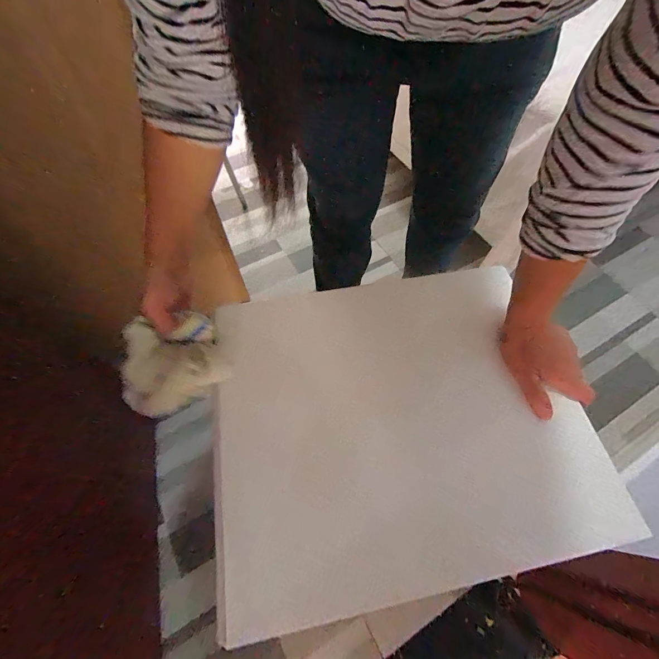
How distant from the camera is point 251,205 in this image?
127.6cm

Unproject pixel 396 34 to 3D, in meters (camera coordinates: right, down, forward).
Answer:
(0.050, -0.223, 0.245)

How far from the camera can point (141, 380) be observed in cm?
37.8

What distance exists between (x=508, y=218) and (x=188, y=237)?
803 millimetres

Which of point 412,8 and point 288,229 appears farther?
point 288,229

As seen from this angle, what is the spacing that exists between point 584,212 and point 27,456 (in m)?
0.94

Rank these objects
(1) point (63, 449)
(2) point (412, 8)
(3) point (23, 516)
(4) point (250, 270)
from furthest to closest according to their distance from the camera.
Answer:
(4) point (250, 270) > (1) point (63, 449) > (3) point (23, 516) > (2) point (412, 8)

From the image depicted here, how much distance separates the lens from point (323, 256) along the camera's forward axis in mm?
713

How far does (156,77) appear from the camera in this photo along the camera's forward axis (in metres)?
0.29

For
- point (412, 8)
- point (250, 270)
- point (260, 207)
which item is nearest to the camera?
point (412, 8)

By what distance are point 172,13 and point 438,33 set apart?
0.19 m

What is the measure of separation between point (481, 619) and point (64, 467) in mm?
926

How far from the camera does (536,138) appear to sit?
76.3 centimetres

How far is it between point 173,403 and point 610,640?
0.85 metres

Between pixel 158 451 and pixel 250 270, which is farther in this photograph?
pixel 250 270

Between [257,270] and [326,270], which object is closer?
[326,270]

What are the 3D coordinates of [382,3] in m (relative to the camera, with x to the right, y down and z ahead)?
(0.035, -0.219, 0.217)

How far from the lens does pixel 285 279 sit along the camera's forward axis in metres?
1.12

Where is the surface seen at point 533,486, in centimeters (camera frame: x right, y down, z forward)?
(23.2, 17.8, 36.8)

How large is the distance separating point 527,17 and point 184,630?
1.01 metres

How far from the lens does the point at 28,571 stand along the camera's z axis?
611 mm

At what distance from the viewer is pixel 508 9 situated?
0.673 ft

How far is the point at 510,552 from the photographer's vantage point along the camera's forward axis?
12.98 inches
